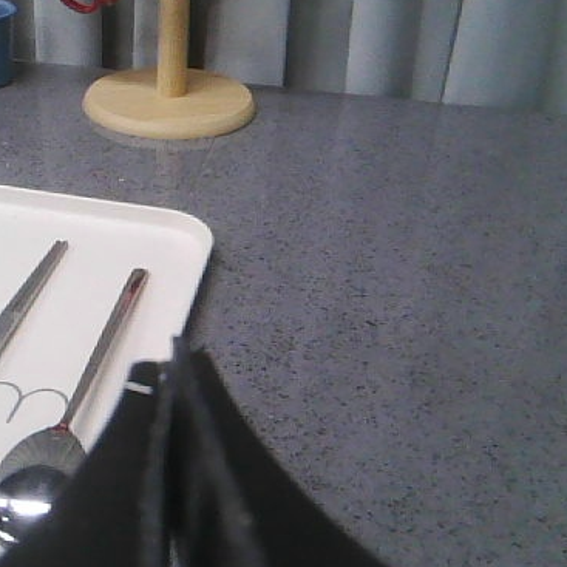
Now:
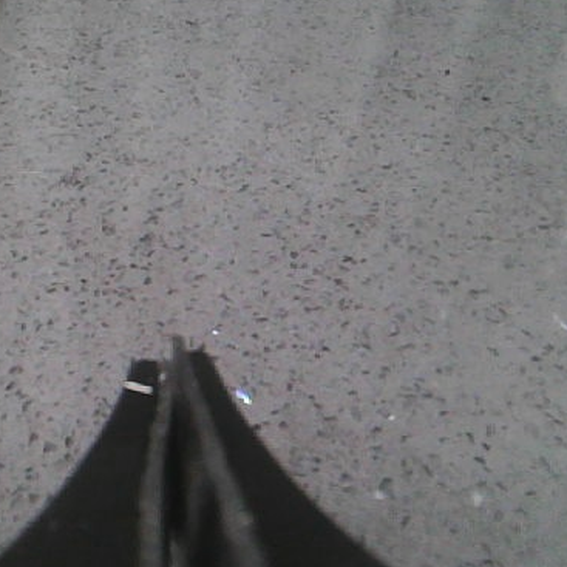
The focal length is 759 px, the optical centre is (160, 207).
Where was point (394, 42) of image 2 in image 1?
[557, 362]
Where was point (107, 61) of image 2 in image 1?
[298, 364]
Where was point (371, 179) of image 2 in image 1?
[525, 532]
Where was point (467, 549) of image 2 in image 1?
out of view
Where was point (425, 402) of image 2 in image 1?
out of view
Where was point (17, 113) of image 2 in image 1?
hidden
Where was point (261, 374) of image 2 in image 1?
out of view
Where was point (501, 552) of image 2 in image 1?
out of view
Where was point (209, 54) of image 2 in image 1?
[385, 364]
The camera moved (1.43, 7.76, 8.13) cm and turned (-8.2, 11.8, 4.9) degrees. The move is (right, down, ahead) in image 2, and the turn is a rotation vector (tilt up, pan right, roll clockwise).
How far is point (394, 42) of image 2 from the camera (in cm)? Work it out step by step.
Match in image 1: (557, 362)
Lens distortion: small
With the camera's turn undone = (557, 362) rotated by (8.2, -11.8, -4.9) degrees = (377, 219)
Parallax in y = 219 - 42 = 177 px
Pixels from centre = 219 - 207 = 12 px
Depth = (focal length * move down - pixels from centre * move ahead) / parallax = (759 * 7.76 - 12 * 8.13) / 177 = (5889.84 - 97.56) / 177 = 5792.28 / 177 = 32.7 cm
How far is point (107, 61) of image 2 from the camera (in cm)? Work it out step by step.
Match in image 1: (298, 364)
Lens distortion: small
With the camera's turn undone = (298, 364) rotated by (8.2, -11.8, -4.9) degrees = (147, 246)
Parallax in y = 246 - 61 = 185 px
Pixels from centre = 246 - 207 = 39 px
Depth = (focal length * move down - pixels from centre * move ahead) / parallax = (759 * 7.76 - 39 * 8.13) / 185 = (5889.84 - 317.07) / 185 = 5572.77 / 185 = 30.1 cm
